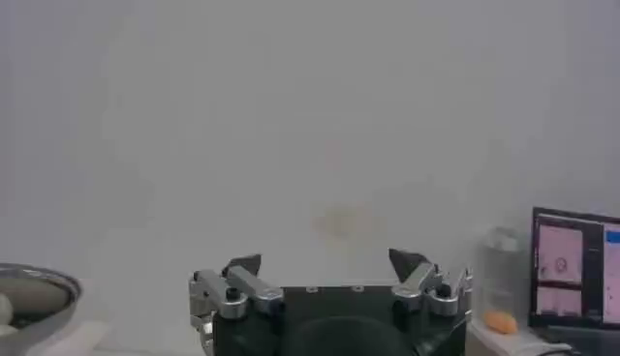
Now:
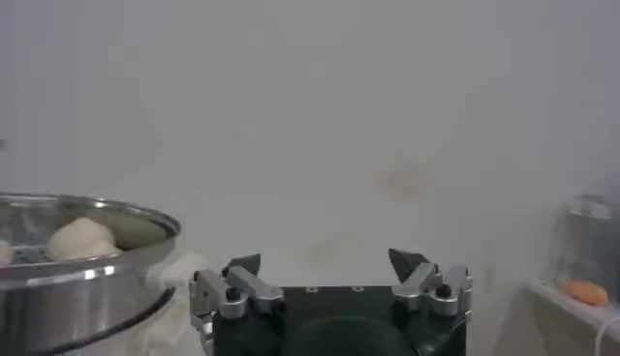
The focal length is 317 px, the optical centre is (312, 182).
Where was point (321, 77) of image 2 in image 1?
[249, 124]
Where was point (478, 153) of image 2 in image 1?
[401, 193]
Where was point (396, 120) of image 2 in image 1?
[324, 164]
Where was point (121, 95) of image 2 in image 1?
[39, 142]
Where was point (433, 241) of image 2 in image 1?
[364, 279]
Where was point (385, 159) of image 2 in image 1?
[314, 201]
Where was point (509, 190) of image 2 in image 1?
[432, 226]
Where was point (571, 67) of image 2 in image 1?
[478, 114]
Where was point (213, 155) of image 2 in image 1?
[140, 202]
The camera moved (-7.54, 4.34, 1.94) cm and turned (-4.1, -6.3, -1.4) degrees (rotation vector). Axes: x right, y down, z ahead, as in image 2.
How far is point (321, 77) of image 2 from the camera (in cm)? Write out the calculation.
In image 1: (249, 124)
Lens distortion: small
With the camera's turn undone = (249, 124) rotated by (4.1, 6.3, 1.4) degrees = (286, 100)
Disparity in x = 286 - 321 = -35 px
Pixels from centre = 286 - 312 = -26 px
Depth = (focal length * move right - pixels from centre * move ahead) / disparity = (317 * (-7.54) - (-26) * 1.94) / (-35) = (-2390.18 - (-50.44)) / (-35) = -2339.74 / (-35) = 66.8 cm
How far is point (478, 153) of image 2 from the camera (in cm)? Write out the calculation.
In image 1: (401, 193)
Lens distortion: small
With the camera's turn undone = (401, 193) rotated by (4.1, 6.3, 1.4) degrees = (440, 173)
Disparity in x = 440 - 478 = -38 px
Pixels from centre = 440 - 312 = 128 px
Depth = (focal length * move right - pixels from centre * move ahead) / disparity = (317 * (-7.54) - 128 * 1.94) / (-38) = (-2390.18 - 248.32) / (-38) = -2638.5 / (-38) = 69.4 cm
